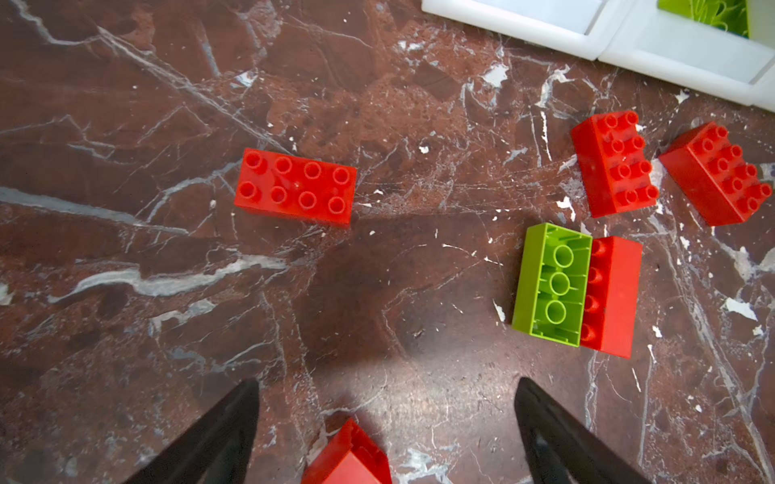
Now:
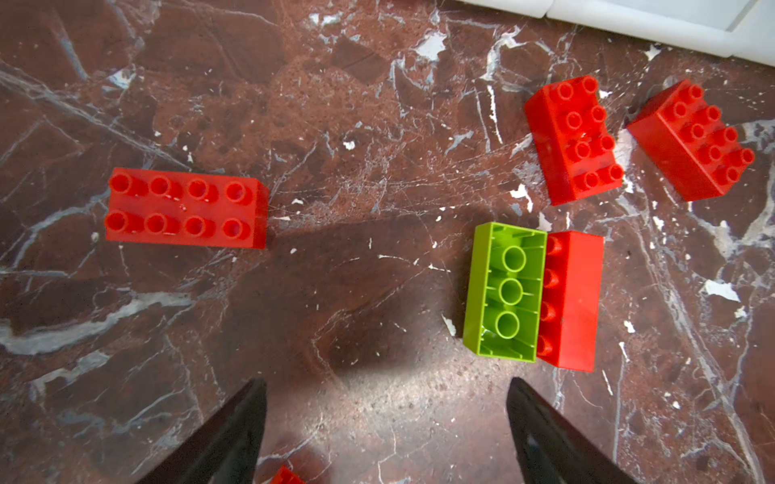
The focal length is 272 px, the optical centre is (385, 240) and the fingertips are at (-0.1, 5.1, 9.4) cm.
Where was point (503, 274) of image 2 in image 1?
[552, 269]
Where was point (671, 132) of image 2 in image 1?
[699, 164]
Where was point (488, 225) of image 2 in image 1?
[542, 225]
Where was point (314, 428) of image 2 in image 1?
[379, 388]
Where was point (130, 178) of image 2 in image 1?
[260, 156]
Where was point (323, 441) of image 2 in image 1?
[385, 400]
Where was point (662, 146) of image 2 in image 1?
[690, 176]
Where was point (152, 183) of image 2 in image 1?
[277, 162]
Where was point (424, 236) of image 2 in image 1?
[482, 232]
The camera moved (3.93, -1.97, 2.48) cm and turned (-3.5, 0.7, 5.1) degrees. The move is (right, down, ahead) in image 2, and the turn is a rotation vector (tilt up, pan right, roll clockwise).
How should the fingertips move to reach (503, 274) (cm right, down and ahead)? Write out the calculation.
Same point in image 1: (552, 269)
Lens distortion: small
Without the rotation = (552, 269) rotated by (3.5, -0.7, -5.1) degrees = (548, 238)
Parallax in x = 548 - 503 = 45 px
Pixels from centre = 548 - 385 = 163 px
Depth = (focal length * move right - pixels from centre * move ahead) / parallax = (272 * 3.93 - 163 * 2.48) / 45 = (1068.96 - 404.24) / 45 = 664.72 / 45 = 14.8 cm
Right of the camera: about 6.4 cm
Down from the camera: about 1.7 cm
Offset = (right, down, depth) - fingertips = (6.4, 1.7, 14.8) - (-0.1, 5.1, 9.4) = (6.5, -3.4, 5.4) cm
Between the fingers? no
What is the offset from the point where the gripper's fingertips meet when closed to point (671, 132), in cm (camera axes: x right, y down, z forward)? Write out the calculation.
Same point in image 1: (699, 164)
Lens distortion: small, but non-square pixels can throw off triangulation
Depth by eye: about 16.2 cm
Right of the camera: about 17.0 cm
Down from the camera: about -6.0 cm
Offset = (right, down, depth) - fingertips = (17.0, -6.0, 16.2) - (-0.1, 5.1, 9.4) = (17.1, -11.1, 6.8) cm
Between the fingers? no
